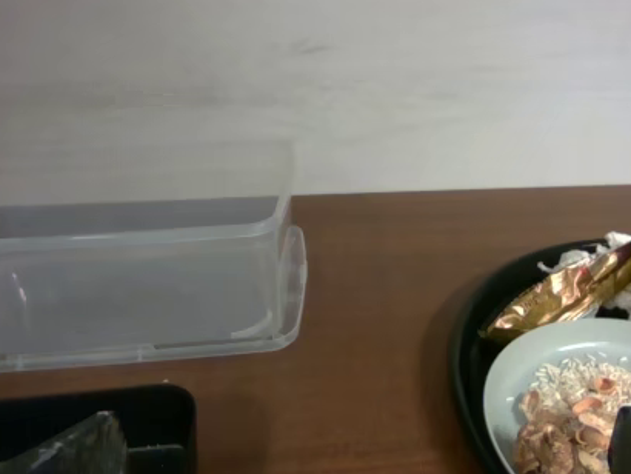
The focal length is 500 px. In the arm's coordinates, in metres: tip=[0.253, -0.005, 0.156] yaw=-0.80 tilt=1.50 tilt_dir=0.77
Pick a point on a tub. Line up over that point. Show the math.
Tub: pixel (94, 282)
Spot straight below the gripper: below the image
Error right in the image: about -0.208 m
Error up in the image: about 0.245 m
Image right, in the arm's axes = (cos(yaw), sin(yaw)) = (cos(-0.80), sin(-0.80)) = (0.697, -0.717)
Image up, in the arm's axes = (-sin(yaw), cos(yaw)) = (0.717, 0.697)
Move = error right * image right + error up * image up = -0.208 * (0.697, -0.717) + 0.245 * (0.717, 0.697) = (0.031, 0.320) m
Goal = tip + move = (0.253, -0.005) + (0.031, 0.320) = (0.284, 0.315) m
Length of the move = sqrt(0.031^2 + 0.320^2) = 0.321 m
Lined up before moving (within 0.02 m)? 0.321 >= 0.02, so no
